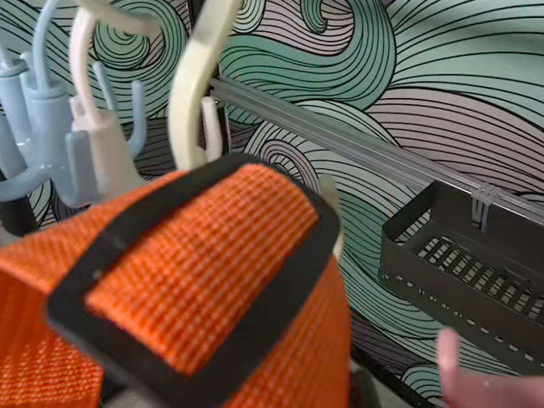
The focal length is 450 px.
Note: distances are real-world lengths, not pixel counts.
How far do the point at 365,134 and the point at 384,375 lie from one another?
1.368 feet

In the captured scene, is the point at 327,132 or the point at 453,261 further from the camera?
the point at 327,132

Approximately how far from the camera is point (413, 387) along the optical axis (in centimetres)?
76.7

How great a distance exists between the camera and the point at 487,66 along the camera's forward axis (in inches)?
17.70

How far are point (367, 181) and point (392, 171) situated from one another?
0.268 feet

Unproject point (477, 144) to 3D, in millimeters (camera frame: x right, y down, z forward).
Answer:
(246, -66, 499)

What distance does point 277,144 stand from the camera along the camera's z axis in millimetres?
796

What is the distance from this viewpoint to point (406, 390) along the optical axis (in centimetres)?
77.6

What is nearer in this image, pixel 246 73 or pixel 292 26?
pixel 292 26

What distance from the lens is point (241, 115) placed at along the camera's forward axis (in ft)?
2.769

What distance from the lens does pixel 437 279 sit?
41.7 centimetres

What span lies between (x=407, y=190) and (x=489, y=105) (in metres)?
0.176

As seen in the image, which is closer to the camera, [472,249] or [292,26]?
[472,249]

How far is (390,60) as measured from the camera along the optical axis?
1.779ft

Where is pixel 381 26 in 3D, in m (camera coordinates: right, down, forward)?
(0.141, -0.211, 0.532)

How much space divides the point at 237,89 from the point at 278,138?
0.363 ft

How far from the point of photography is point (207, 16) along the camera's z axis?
0.329 feet
